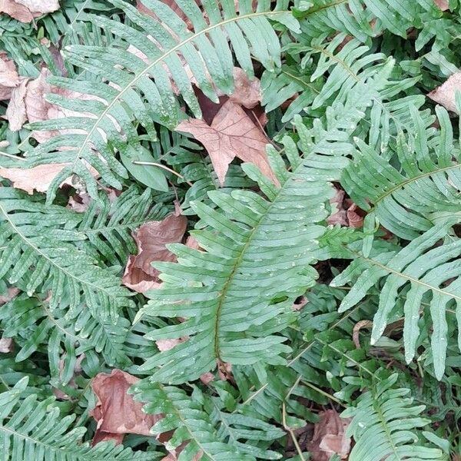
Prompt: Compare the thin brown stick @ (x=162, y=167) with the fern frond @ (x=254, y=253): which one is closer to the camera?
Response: fern frond

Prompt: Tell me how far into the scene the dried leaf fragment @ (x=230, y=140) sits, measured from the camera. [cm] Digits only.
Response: 62

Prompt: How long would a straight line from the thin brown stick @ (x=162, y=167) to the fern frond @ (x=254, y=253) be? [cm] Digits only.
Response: 17

